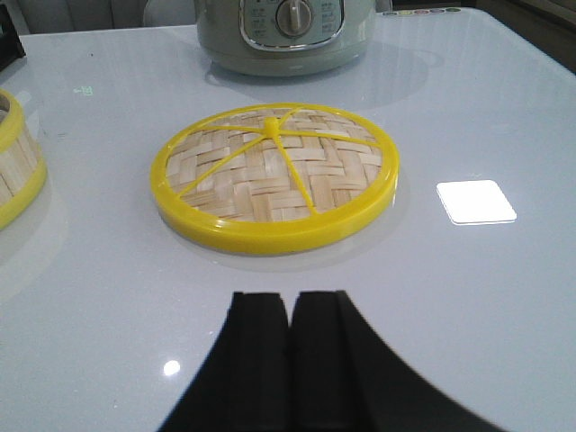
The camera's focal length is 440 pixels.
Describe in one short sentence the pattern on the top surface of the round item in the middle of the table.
It has a basket-weave pattern of pale, flat strips.

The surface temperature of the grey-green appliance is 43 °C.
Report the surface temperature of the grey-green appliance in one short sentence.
The surface temperature of the grey-green appliance is 43 °C.

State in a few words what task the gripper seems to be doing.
Handling a steamer lid

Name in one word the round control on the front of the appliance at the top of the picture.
Knob

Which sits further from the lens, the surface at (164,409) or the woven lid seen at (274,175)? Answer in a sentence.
The woven lid seen at (274,175) is farther.

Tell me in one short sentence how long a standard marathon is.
A standard marathon is about 42.2 kilometres long.

